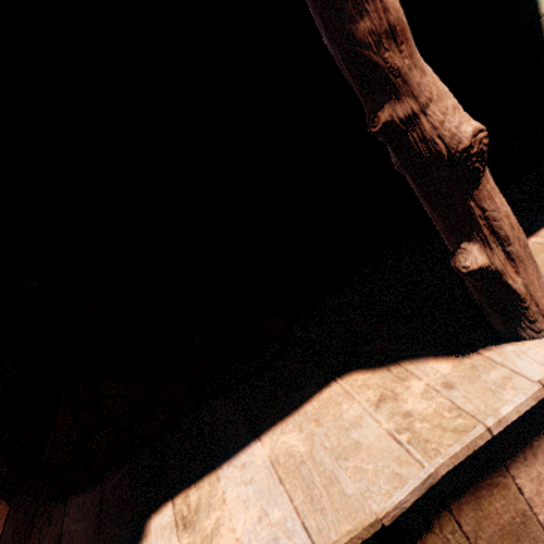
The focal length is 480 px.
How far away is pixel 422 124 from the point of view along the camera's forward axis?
180cm

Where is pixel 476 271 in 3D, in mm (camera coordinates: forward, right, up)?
(2018, 759, 26)

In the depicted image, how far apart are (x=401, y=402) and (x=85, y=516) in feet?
5.99

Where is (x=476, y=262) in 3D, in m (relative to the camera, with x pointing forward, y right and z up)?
(2.00, 0.76, 0.06)

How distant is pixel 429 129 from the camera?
5.90 ft

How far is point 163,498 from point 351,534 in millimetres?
1041

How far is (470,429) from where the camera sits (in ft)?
6.47

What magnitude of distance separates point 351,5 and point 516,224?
1036 millimetres

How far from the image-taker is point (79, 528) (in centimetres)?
265

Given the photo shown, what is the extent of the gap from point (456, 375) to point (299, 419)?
750mm

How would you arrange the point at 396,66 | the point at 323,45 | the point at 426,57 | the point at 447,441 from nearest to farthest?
the point at 396,66 → the point at 447,441 → the point at 323,45 → the point at 426,57

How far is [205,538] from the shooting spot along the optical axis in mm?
2153

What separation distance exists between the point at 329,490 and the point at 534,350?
972 millimetres

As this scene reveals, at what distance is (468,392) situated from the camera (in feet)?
6.95

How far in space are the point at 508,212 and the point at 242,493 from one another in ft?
5.29

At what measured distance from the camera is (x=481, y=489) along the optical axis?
2.13 m

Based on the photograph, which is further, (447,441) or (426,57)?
(426,57)

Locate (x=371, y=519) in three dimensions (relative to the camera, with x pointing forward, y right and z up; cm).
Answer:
(190, 32, -85)

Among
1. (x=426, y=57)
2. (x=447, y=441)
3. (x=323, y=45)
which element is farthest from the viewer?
(x=426, y=57)

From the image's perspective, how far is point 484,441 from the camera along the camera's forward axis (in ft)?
6.47

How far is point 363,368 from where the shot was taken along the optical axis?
8.38 feet

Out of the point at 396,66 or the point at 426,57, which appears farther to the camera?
the point at 426,57
